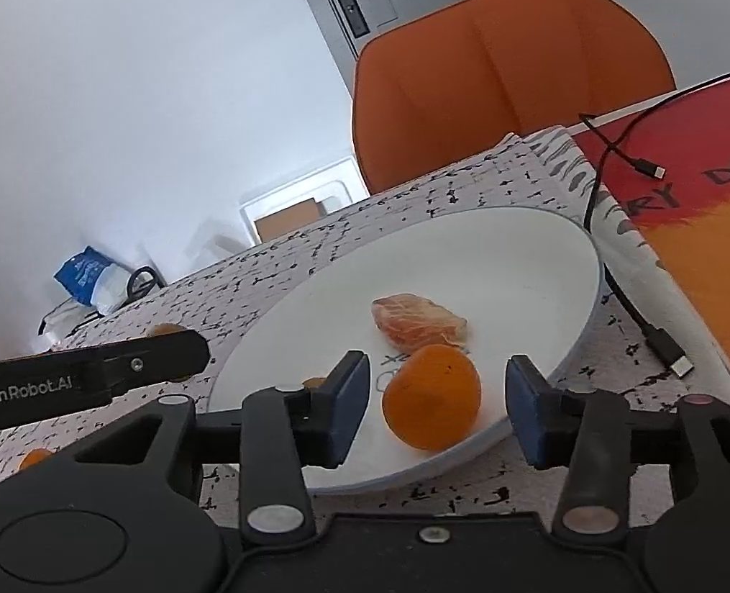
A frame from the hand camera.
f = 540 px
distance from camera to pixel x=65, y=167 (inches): 72.7
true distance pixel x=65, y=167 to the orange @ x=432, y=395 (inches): 83.4
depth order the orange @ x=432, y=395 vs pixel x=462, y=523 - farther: orange @ x=432, y=395
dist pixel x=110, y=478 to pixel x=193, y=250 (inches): 79.1
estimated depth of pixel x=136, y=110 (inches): 67.8
